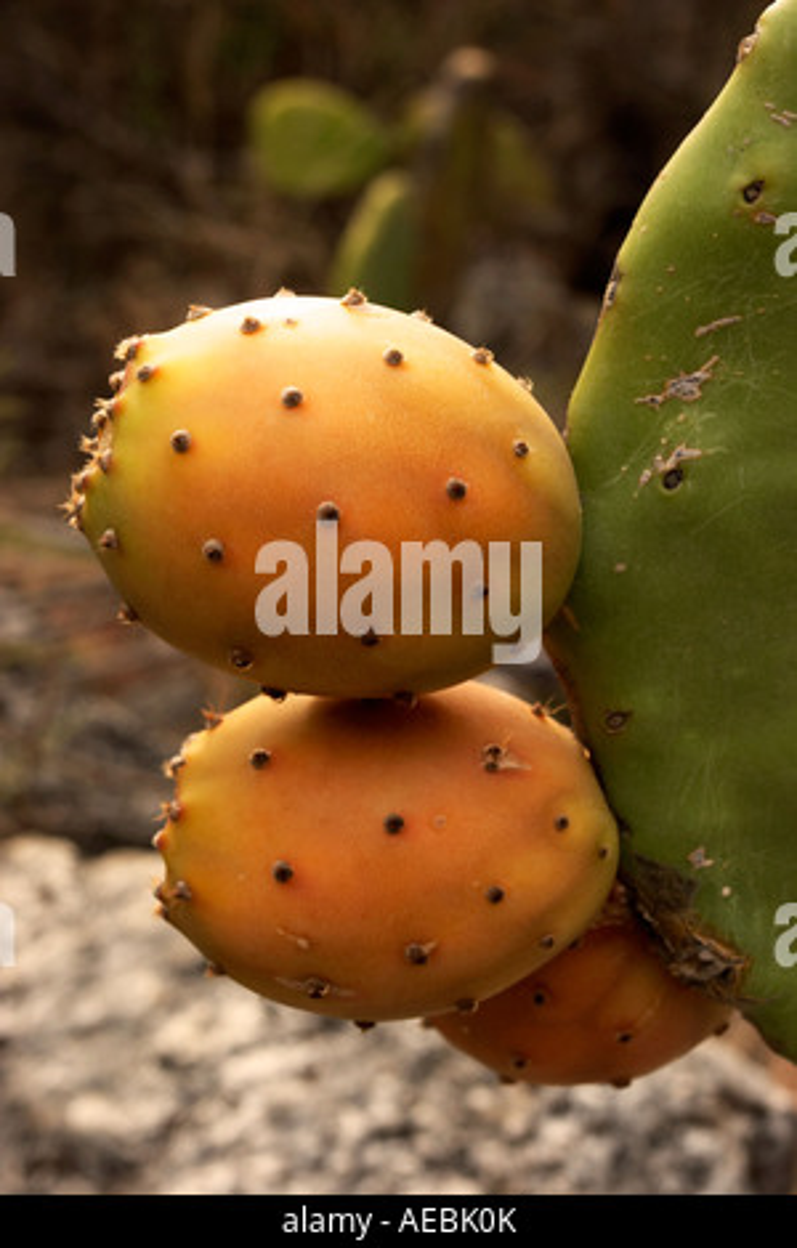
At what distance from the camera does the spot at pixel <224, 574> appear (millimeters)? 343 mm or so.
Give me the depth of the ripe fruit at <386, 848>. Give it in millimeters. 362 mm, roughly.
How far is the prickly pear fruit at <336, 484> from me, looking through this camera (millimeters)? It's about 342 mm away.
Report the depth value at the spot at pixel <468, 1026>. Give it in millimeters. Estimated at 412 mm.
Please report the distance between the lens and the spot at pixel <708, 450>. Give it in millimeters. Maybe 376 mm.
